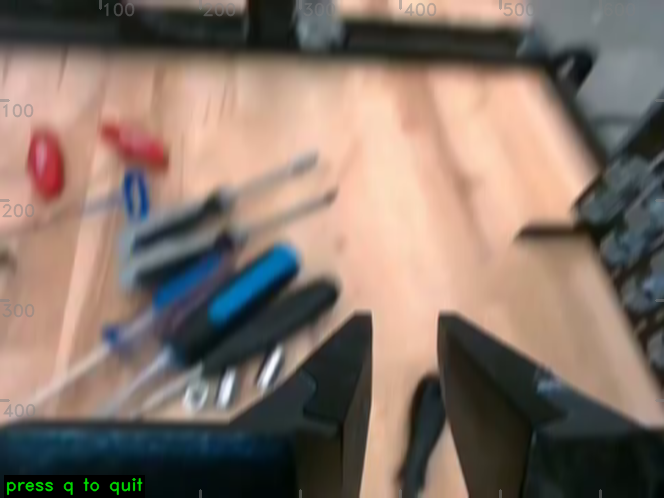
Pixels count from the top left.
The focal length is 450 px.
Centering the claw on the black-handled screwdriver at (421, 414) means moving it 29 millimetres to the right and 163 millimetres down.
